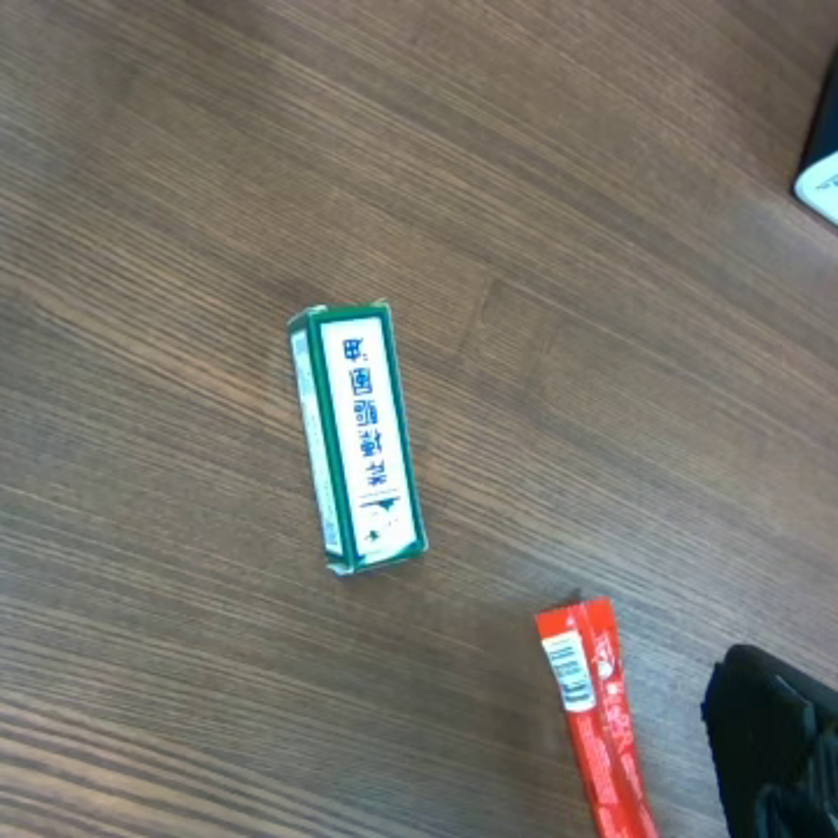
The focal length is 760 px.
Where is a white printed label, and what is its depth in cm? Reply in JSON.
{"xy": [364, 394], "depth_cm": 27.2}
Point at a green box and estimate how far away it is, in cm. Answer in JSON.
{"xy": [343, 345], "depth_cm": 27.0}
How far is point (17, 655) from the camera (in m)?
0.257
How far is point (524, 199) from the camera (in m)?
0.331
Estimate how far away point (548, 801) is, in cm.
32.4
